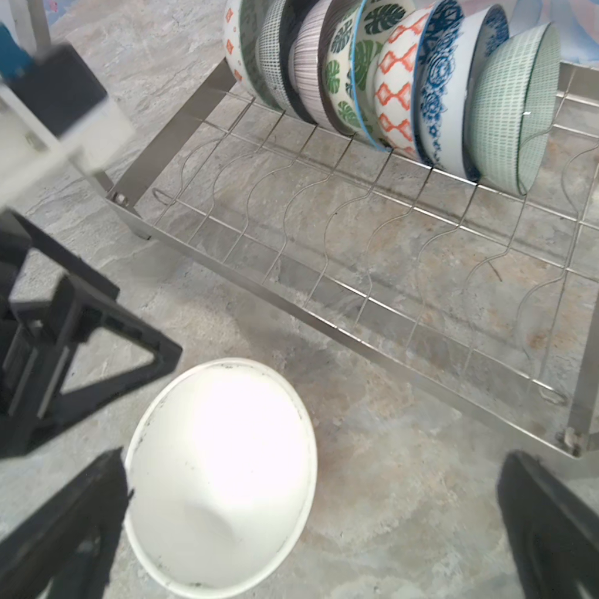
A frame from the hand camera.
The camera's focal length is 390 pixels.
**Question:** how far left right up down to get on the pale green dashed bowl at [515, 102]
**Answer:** 13.2 centimeters to the right, 5.2 centimeters up

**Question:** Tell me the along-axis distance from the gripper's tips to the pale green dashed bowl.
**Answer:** roughly 20.0 centimeters

